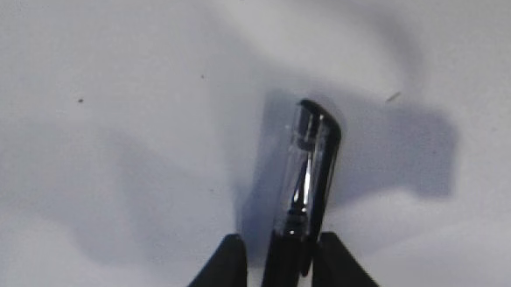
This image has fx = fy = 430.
Input: is it lined up with the pen within 2 cm or not
Return a boolean.
Output: false
